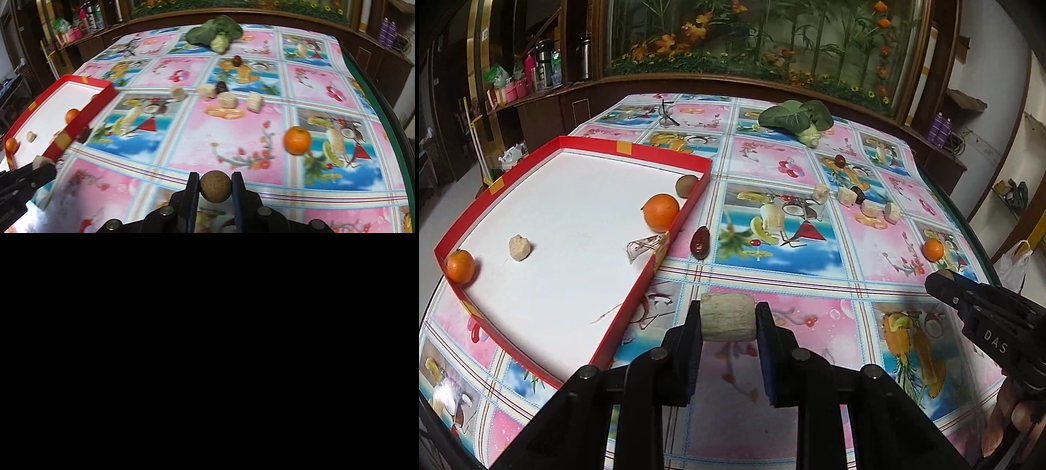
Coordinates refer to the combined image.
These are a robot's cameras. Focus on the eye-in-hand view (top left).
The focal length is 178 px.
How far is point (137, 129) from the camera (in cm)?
22.0
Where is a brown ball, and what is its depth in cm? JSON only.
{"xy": [216, 187], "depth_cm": 10.3}
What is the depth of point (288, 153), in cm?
17.9
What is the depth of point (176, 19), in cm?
104.5
